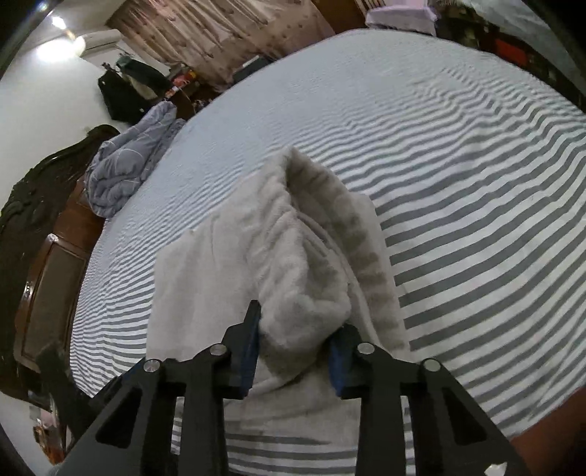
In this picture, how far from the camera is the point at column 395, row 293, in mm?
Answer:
The depth is 136 millimeters.
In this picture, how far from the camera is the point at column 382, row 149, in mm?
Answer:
The depth is 215 millimeters.
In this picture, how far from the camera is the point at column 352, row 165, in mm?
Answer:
The depth is 226 millimeters.
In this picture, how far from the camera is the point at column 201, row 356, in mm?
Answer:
The depth is 72 millimeters.
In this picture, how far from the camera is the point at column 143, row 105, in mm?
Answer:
The depth is 1507 millimeters.
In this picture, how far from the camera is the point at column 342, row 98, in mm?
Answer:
The depth is 320 millimeters.
